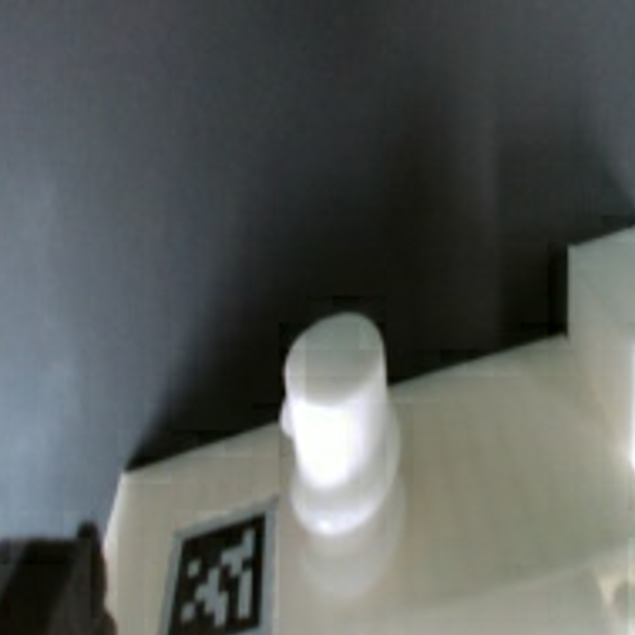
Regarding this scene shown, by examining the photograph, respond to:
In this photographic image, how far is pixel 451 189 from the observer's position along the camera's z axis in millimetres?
128

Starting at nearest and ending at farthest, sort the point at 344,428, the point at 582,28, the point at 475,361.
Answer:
1. the point at 344,428
2. the point at 582,28
3. the point at 475,361

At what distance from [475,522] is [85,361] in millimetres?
97

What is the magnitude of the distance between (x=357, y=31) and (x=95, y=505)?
99 mm

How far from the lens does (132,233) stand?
0.128m

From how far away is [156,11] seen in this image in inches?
4.55

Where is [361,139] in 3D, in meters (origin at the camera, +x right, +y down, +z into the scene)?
(0.010, -0.024, 0.124)

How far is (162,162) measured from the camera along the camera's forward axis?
124 mm

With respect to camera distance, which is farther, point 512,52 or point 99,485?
point 99,485

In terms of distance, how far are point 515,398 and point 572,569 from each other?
0.108 ft

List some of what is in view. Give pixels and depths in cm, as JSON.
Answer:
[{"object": "cabinet", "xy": [495, 425], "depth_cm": 12.6}, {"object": "upright peg", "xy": [337, 425], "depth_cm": 9.9}]

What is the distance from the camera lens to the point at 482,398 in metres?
0.132

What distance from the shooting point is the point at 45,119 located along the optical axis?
121 mm

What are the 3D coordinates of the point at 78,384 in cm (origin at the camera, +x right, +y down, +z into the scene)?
(-6.1, 1.0, 13.8)

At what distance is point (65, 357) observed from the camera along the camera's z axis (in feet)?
0.447

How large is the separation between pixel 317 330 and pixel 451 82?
0.046 meters

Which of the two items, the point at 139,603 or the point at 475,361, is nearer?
the point at 139,603

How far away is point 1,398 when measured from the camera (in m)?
0.139
